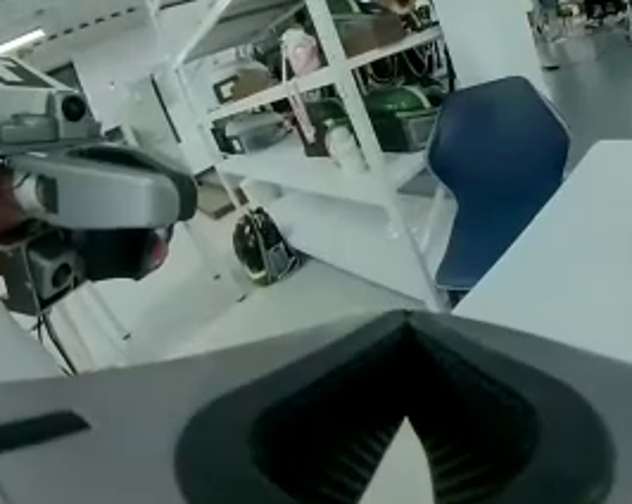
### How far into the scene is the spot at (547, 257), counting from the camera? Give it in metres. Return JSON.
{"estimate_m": 0.511}

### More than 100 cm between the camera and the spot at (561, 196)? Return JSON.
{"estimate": false}

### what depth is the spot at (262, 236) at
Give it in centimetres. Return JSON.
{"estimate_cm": 221.4}

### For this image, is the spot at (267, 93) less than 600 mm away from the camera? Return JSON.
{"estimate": false}

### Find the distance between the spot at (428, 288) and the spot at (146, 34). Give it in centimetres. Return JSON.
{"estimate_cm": 563.9}

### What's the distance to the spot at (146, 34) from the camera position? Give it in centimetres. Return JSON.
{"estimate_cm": 473.4}

